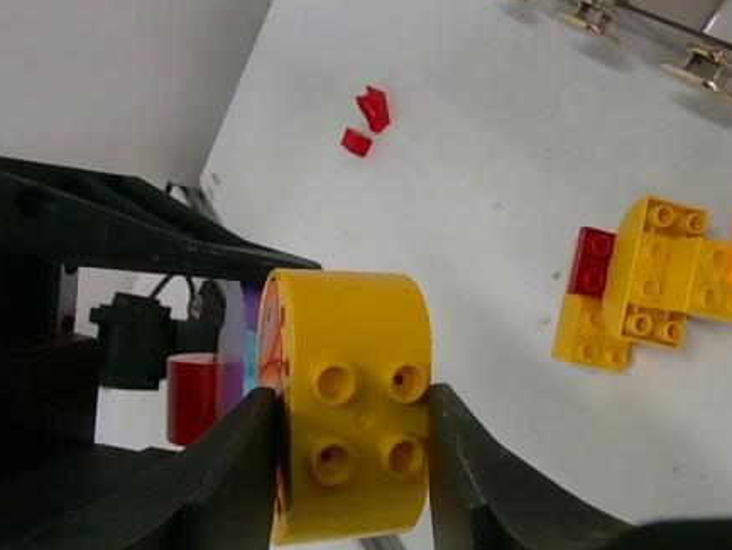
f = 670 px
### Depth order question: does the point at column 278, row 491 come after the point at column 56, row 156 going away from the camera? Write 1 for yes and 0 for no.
0

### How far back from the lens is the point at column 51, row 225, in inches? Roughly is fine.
It's 7 in away.

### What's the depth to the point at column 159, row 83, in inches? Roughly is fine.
It's roughly 33 in from the lens.

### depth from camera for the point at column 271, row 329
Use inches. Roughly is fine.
It's roughly 6 in from the lens.

